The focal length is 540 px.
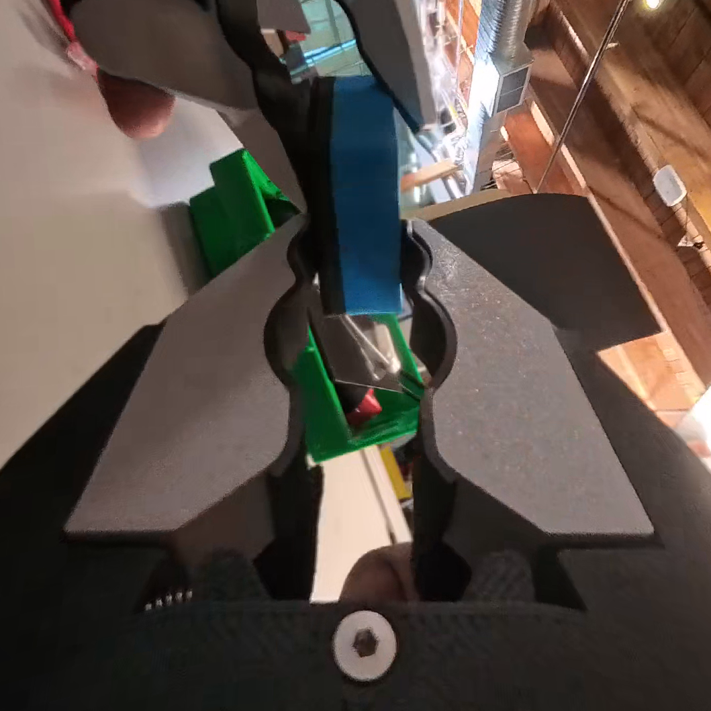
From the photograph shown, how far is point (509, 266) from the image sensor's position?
0.839 meters

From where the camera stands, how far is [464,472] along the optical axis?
0.244 feet

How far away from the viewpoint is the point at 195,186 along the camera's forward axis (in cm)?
39.5

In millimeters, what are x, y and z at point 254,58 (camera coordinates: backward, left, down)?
(-154, 31, -92)

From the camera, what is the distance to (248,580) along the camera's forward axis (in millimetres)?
64

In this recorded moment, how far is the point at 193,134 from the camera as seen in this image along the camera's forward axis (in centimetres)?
45.3

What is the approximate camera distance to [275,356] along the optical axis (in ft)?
0.313

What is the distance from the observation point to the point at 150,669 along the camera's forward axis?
5.4 centimetres

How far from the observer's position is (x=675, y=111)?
3.477 meters

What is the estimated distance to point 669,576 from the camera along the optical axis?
65mm
